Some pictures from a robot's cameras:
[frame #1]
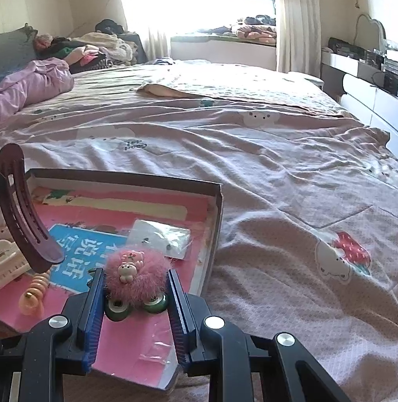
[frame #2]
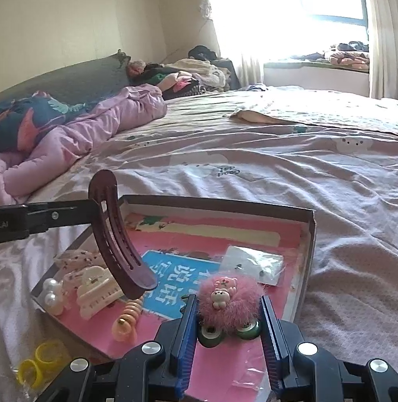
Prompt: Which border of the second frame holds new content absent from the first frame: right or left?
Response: left

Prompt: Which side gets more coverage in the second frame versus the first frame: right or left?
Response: left

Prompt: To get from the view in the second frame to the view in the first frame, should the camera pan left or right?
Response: right

